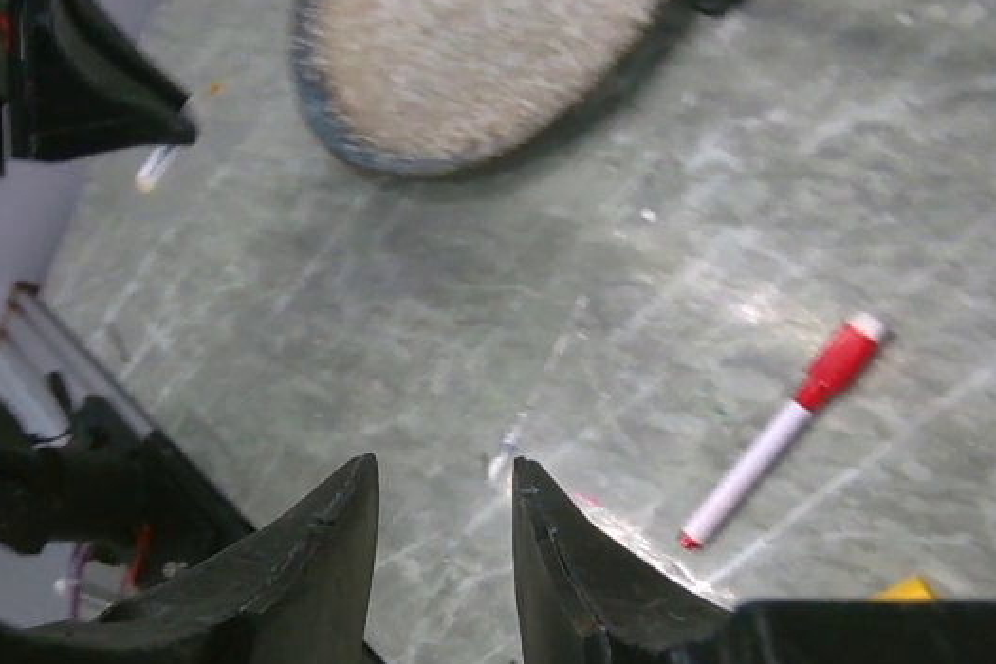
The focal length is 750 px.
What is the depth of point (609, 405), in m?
0.33
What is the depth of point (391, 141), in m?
0.42
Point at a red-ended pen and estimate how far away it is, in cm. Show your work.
Position in the image: (852, 348)
Edges: (690, 549), (874, 319)
Size in the image = √((874 − 690)² + (549 − 319)²) = 295 px
Physical size ≈ 10.9 cm
Depth = focal length × physical size / size in the image = 750 × 10.9 / 295 = 27.7 cm
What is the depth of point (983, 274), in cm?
25.9
